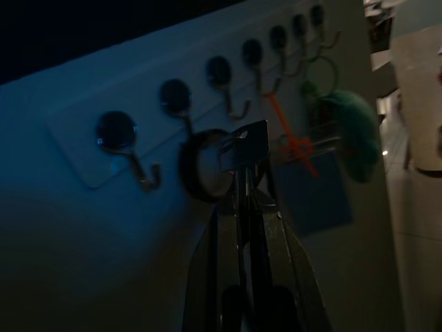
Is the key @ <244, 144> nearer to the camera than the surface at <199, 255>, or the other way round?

The surface at <199, 255>, by the look of it.

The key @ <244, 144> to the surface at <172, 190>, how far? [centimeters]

About 5.4 cm apart.

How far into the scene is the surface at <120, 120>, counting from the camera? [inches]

The depth is 5.1 in.

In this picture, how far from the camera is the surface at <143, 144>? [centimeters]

Somewhere near 13.8 cm.

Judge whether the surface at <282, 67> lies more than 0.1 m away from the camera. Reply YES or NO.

YES

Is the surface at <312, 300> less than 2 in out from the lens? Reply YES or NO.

NO

